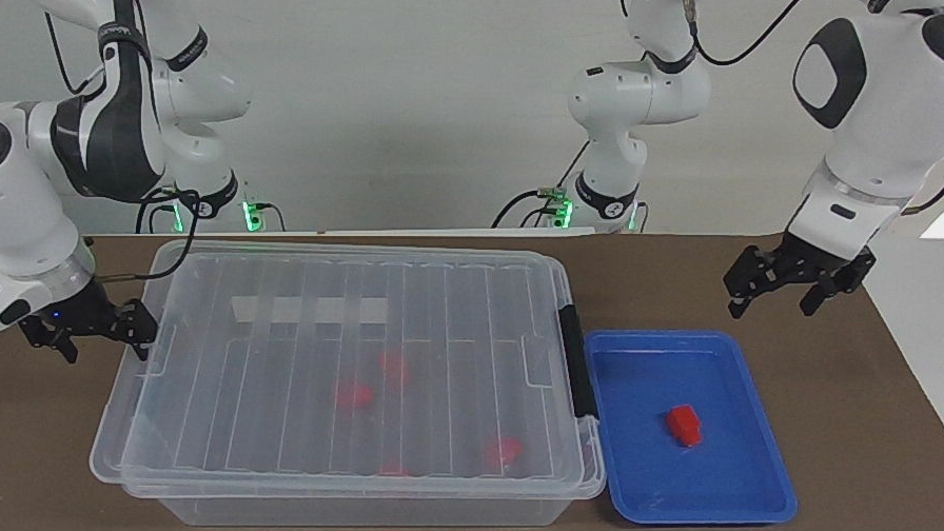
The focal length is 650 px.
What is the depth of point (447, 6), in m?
1.511
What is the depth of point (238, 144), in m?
1.789
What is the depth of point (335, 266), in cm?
96.1
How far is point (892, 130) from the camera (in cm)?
55.9
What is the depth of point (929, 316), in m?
1.167
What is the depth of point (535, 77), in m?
1.663
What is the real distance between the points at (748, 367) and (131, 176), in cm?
95.3
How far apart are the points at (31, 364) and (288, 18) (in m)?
0.989
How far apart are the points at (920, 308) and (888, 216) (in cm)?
73.4
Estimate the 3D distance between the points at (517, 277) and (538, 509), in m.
0.338
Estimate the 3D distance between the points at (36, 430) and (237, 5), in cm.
106.8
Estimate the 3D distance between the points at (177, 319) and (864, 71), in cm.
82.2
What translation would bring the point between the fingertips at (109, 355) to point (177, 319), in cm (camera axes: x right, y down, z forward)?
7.6, -5.0, 4.0
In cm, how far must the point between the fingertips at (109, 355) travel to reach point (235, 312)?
17.3
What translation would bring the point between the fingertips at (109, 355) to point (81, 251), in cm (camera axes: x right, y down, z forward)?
5.1, -10.9, -17.2
